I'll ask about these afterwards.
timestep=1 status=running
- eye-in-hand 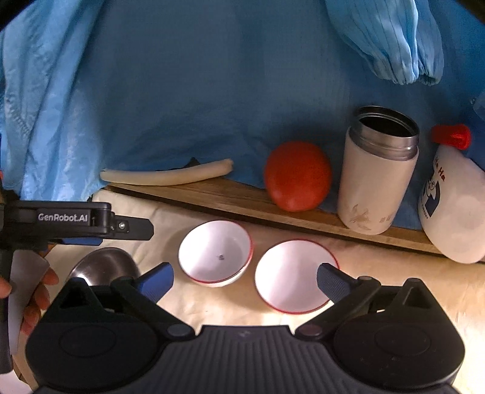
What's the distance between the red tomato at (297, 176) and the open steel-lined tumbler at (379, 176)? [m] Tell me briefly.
approx 0.075 metres
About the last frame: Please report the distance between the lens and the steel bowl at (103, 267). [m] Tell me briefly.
About 0.242 metres.
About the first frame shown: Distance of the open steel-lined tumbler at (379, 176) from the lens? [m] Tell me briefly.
Its depth is about 0.152 metres.
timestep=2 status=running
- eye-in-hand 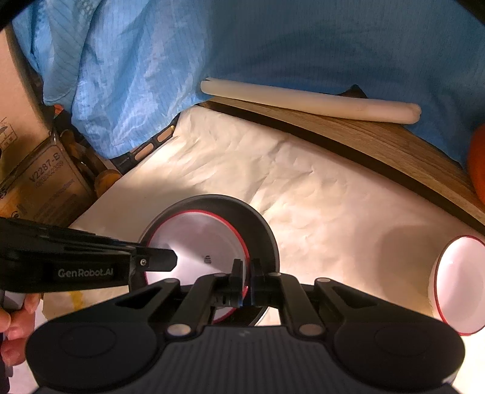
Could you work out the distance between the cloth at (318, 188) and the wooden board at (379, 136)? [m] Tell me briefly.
I'd say 0.083 metres.
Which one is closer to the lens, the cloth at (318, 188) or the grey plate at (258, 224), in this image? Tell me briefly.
The grey plate, I think.
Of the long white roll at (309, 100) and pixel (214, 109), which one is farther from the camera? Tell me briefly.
Pixel (214, 109) is the more distant one.
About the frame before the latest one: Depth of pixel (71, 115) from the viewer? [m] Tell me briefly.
Roughly 0.229 metres from the viewpoint.
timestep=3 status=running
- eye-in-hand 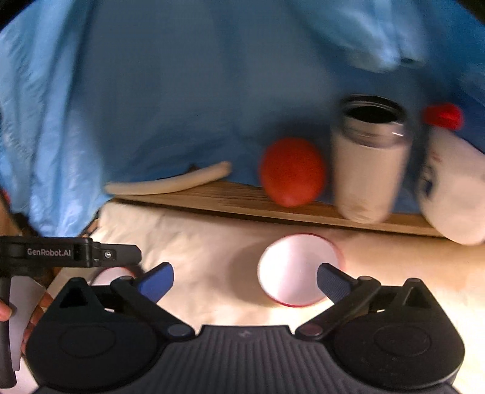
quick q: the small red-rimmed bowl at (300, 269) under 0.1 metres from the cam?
Nope.
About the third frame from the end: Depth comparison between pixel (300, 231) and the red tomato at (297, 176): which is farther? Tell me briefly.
Pixel (300, 231) lies farther out.
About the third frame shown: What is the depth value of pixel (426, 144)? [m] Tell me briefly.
Around 0.153 metres.
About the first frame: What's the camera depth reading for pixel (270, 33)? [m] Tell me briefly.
Around 0.146 metres.
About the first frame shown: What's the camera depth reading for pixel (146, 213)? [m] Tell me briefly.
Close to 0.356 metres.
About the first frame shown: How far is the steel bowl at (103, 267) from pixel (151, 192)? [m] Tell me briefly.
About 0.129 metres apart.
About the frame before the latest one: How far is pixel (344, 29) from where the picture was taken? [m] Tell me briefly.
0.142 metres or so.
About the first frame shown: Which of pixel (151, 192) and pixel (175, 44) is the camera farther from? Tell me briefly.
I think pixel (151, 192).
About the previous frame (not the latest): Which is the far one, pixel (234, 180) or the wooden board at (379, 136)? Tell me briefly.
Pixel (234, 180) is more distant.
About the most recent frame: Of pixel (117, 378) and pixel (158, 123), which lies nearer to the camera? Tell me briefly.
It looks like pixel (117, 378) is nearer.
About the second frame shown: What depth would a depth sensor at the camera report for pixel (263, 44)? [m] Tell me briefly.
Maybe 0.194 metres.
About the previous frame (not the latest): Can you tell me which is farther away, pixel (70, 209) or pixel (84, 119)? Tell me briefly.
It's pixel (70, 209).
